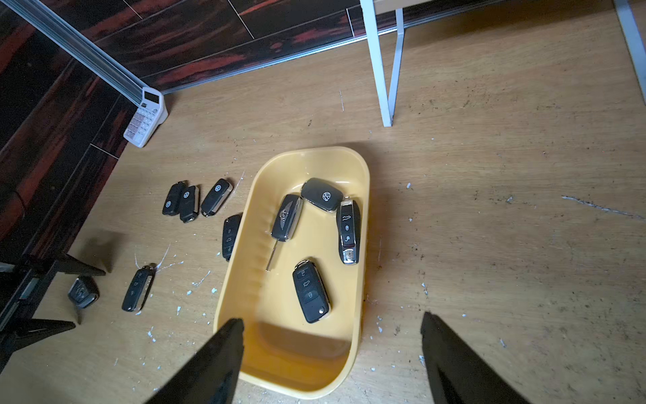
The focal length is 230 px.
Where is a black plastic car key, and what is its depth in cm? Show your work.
Location: (310, 289)
Edges: (297, 295), (323, 286)
Span in the image = sqrt((323 - 297)^2 + (295 - 286)^2) = 28 px
Real span ≈ 3.5 cm
Depth = focal length * real span / span in the image = 230 * 3.5 / 28 = 28.8 cm
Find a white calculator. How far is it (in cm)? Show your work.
Location: (151, 114)
Edges: (136, 146), (159, 92)
Span in the image = sqrt((159 - 136)^2 + (146 - 92)^2) = 59 px
Real span ≈ 14.8 cm
Depth = focal length * real span / span in the image = 230 * 14.8 / 59 = 57.7 cm
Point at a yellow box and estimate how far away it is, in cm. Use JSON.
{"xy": [299, 357], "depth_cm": 26.6}
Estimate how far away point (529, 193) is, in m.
0.255
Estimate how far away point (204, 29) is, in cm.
53.2
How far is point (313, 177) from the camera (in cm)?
34.8
